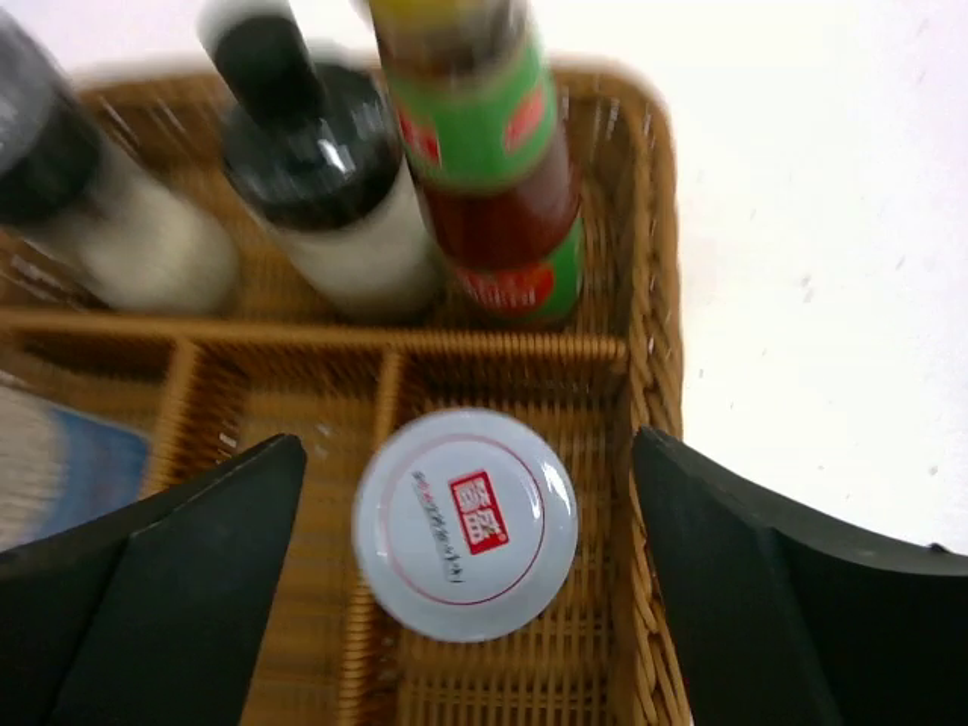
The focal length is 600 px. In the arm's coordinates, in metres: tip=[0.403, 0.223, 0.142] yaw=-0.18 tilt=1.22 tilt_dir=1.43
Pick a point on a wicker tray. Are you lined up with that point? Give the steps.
Wicker tray: pixel (209, 384)
Where the gripper would land, going straight down: (475, 458)
Error right in the picture ~ -0.118 m
Error up in the picture ~ 0.046 m
Picture right, in the arm's axes = (cos(yaw), sin(yaw)) = (cos(-0.18), sin(-0.18)) = (0.984, -0.179)
Picture up, in the arm's axes = (-sin(yaw), cos(yaw)) = (0.179, 0.984)
Move = error right * picture right + error up * picture up = -0.118 * (0.984, -0.179) + 0.046 * (0.179, 0.984) = (-0.108, 0.066) m
Goal = tip + move = (0.403, 0.223) + (-0.108, 0.066) = (0.295, 0.289) m
Distance to move = sqrt((-0.108)**2 + 0.066**2) = 0.127 m
Lined up (within 0.02 m)? 0.127 >= 0.02, so no
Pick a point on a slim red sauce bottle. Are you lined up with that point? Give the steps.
Slim red sauce bottle: pixel (469, 79)
Where the gripper would land, going straight down: (475, 458)
Error right in the picture ~ 0.008 m
Error up in the picture ~ 0.068 m
Picture right, in the arm's axes = (cos(yaw), sin(yaw)) = (cos(-0.18), sin(-0.18)) = (0.984, -0.179)
Picture up, in the arm's axes = (-sin(yaw), cos(yaw)) = (0.179, 0.984)
Move = error right * picture right + error up * picture up = 0.008 * (0.984, -0.179) + 0.068 * (0.179, 0.984) = (0.020, 0.065) m
Goal = tip + move = (0.403, 0.223) + (0.020, 0.065) = (0.423, 0.288) m
Distance to move = sqrt(0.020**2 + 0.065**2) = 0.068 m
Lined up (within 0.02 m)? 0.068 >= 0.02, so no
